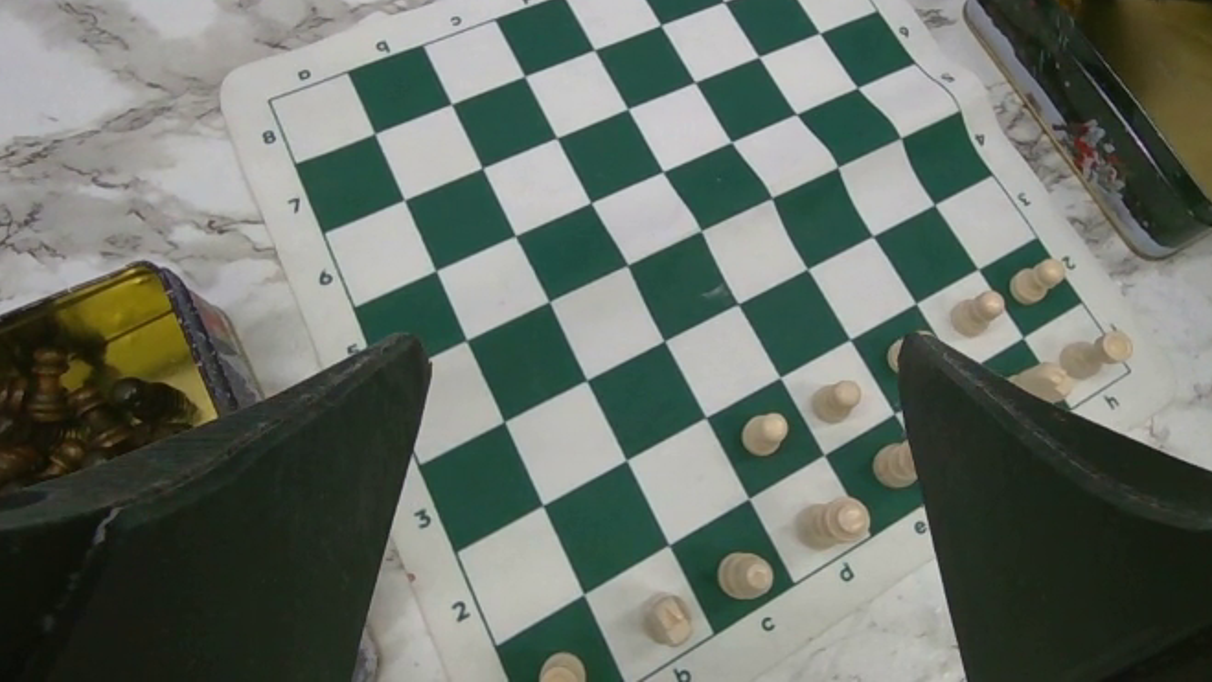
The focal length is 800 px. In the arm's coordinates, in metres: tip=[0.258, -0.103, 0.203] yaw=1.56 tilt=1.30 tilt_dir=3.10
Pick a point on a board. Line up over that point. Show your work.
Board: pixel (644, 171)
Where the gripper would land: (624, 488)
Gap right in the image ≈ 0.005 m
Gap up in the image ≈ 0.142 m
Image right, in the arm's axes = (cos(yaw), sin(yaw)) = (cos(1.56), sin(1.56)) = (0.011, 1.000)
Image up, in the arm's axes = (-sin(yaw), cos(yaw)) = (-1.000, 0.011)
Move = gap right × image right + gap up × image up = 0.005 × (0.011, 1.000) + 0.142 × (-1.000, 0.011) = (-0.142, 0.007) m
Target = tip + move = (0.258, -0.103) + (-0.142, 0.007) = (0.116, -0.096) m
Length of the move = √((-0.142)² + 0.007²) = 0.142 m
Already lined up (within 0.02 m)? 0.142 ≥ 0.02, so no
